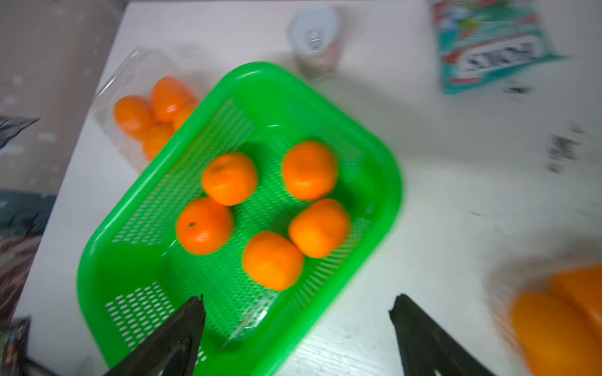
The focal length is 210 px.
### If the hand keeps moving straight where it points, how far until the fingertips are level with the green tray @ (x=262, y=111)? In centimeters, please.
27.4

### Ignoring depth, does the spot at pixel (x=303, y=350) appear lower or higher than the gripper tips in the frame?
lower

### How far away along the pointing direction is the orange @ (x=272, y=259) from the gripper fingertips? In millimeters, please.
123

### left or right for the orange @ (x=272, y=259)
left

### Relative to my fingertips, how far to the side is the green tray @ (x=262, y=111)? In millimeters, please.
left by 60

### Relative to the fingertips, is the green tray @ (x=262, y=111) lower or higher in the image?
higher

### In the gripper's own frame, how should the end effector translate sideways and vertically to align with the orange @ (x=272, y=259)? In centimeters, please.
left by 3.3, down by 9.5

